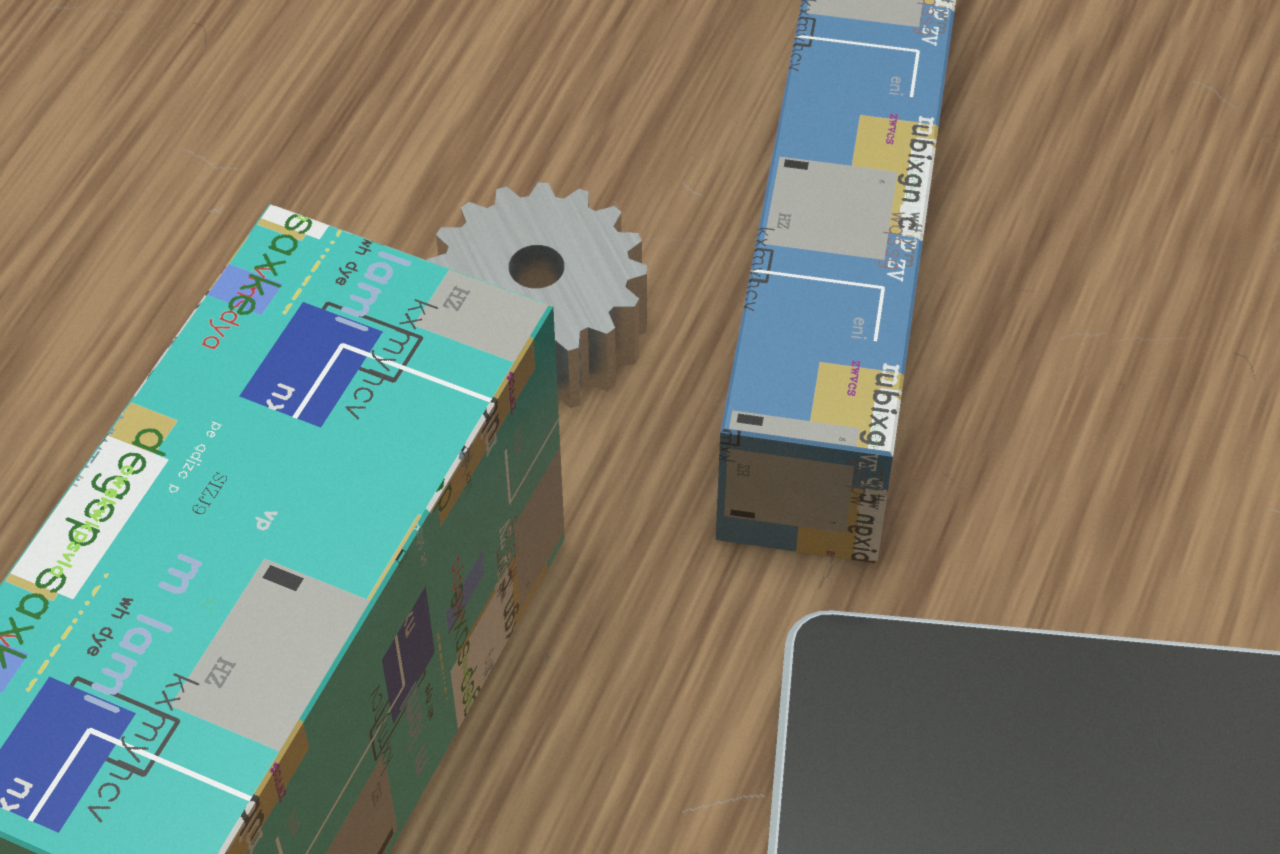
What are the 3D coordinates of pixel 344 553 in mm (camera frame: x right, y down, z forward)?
(-58, 25, 476)

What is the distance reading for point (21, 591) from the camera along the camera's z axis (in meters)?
0.471

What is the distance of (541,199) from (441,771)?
0.152 m

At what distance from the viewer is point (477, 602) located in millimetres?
536

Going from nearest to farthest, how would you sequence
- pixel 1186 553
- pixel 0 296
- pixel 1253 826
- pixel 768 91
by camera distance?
1. pixel 1253 826
2. pixel 1186 553
3. pixel 0 296
4. pixel 768 91

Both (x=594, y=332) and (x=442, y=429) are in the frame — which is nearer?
(x=442, y=429)

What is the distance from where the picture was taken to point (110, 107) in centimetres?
66.8

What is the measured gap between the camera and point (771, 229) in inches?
22.93

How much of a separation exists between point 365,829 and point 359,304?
0.363ft

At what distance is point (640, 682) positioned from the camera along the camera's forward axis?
0.564 metres

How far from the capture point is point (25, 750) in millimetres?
451

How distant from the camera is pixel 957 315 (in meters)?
0.626

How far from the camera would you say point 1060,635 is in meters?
0.562

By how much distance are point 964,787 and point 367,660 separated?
143 mm

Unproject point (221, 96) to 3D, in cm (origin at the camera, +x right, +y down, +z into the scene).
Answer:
(-11.5, -9.1, 67.0)

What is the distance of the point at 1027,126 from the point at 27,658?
324 millimetres

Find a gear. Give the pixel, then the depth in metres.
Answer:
(560, 274), 0.614 metres

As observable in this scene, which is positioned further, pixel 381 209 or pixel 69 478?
pixel 381 209
